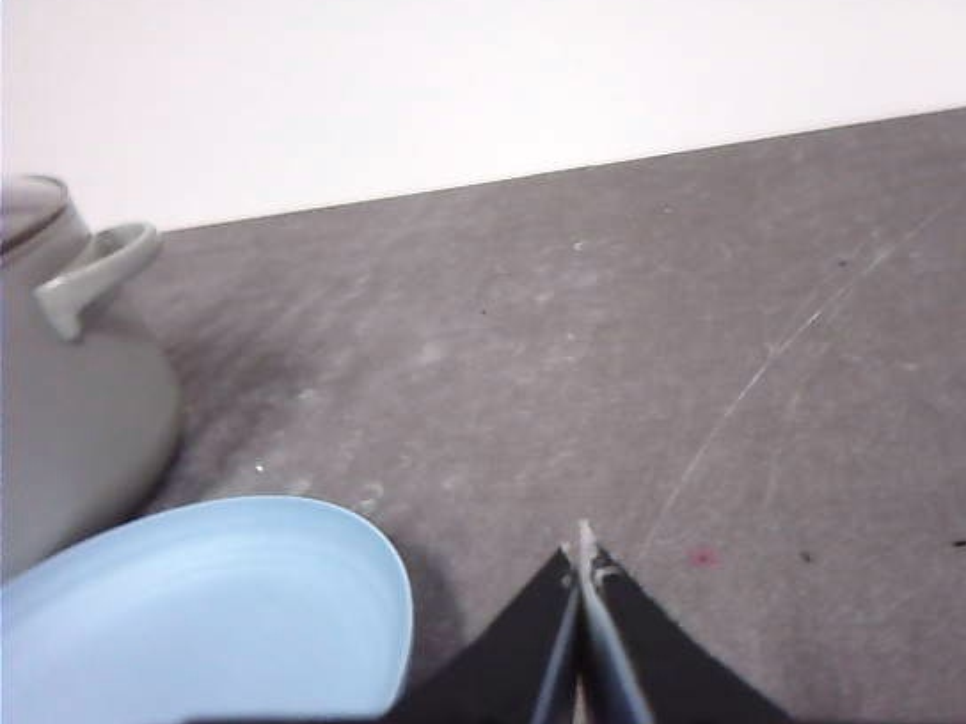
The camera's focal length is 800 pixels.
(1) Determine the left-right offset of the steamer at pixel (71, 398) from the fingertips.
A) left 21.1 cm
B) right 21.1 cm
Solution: A
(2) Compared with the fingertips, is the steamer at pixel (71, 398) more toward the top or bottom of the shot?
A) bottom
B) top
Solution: B
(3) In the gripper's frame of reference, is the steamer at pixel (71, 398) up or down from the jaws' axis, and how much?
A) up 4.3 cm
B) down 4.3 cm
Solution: B
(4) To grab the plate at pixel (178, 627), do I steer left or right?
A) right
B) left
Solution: B
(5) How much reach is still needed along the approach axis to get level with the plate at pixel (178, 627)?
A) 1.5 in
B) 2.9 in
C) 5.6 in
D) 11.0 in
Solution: C
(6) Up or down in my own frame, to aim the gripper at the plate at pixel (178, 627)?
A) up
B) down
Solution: B
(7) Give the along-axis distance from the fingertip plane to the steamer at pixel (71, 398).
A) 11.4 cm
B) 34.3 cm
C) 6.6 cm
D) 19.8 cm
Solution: D
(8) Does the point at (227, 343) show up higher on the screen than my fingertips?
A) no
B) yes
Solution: B
